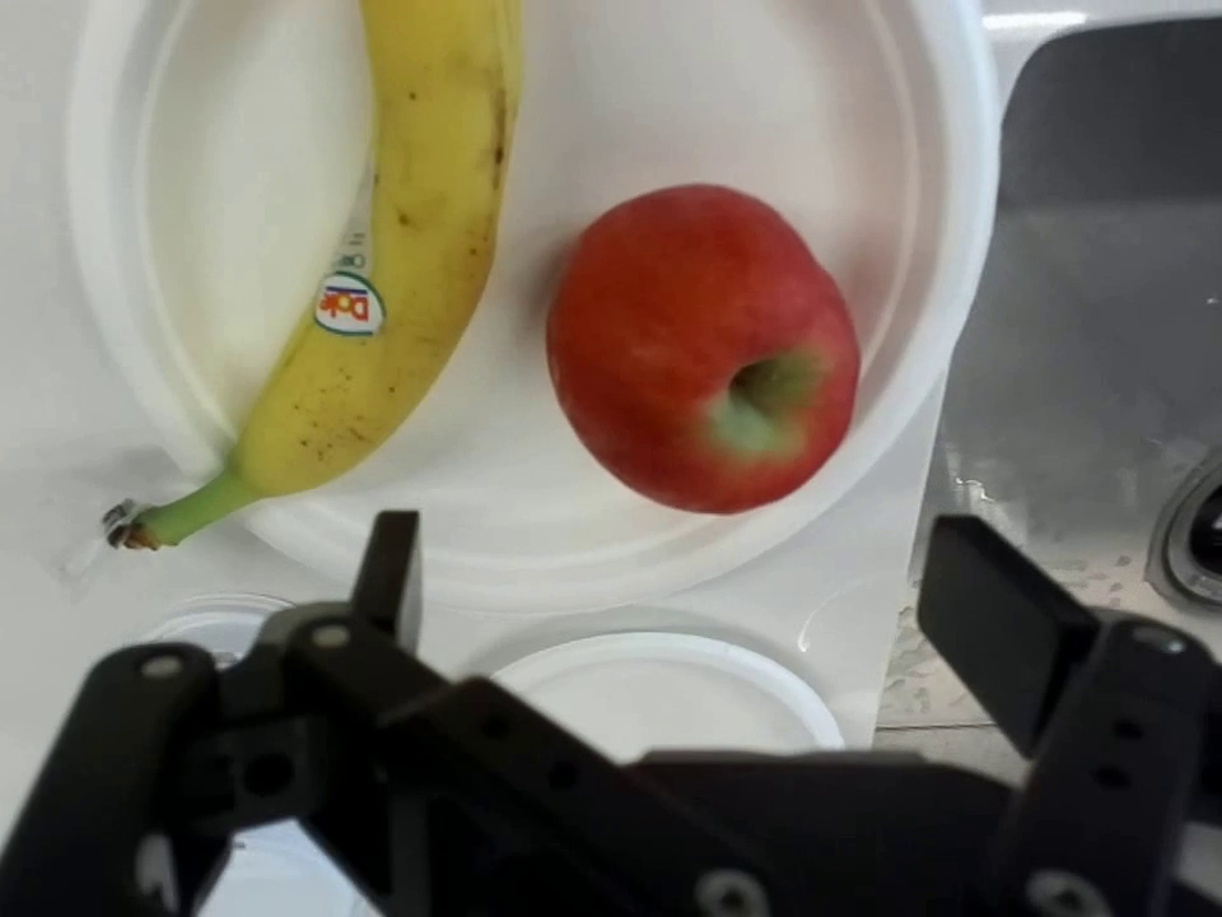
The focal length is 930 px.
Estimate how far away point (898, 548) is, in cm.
28.9
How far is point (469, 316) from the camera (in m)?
0.23
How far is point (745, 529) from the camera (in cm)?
27.0
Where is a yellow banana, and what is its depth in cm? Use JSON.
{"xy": [425, 256], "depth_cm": 21.5}
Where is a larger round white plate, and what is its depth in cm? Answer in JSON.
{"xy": [247, 256], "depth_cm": 24.2}
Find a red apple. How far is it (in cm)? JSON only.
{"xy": [693, 344], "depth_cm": 19.3}
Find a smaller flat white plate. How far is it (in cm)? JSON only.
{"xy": [667, 693], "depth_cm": 31.9}
